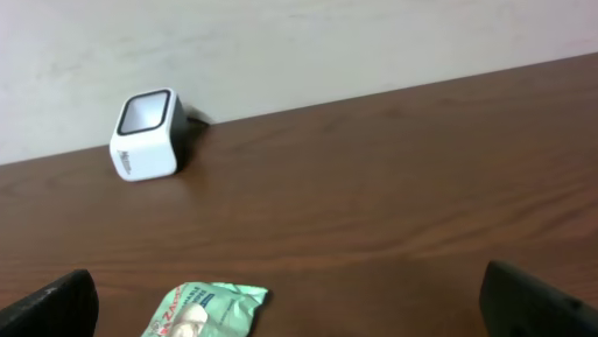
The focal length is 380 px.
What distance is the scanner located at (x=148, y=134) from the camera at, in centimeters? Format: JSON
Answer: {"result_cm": 48.4}
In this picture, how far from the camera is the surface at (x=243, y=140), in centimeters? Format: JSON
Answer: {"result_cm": 56.1}
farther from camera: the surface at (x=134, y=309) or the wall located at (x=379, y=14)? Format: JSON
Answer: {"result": "wall located at (x=379, y=14)"}
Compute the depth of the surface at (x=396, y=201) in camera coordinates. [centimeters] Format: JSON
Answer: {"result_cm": 37.8}
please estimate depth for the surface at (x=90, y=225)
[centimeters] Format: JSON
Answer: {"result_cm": 44.9}
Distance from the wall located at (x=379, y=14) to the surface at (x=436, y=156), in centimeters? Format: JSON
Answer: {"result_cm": 23.7}
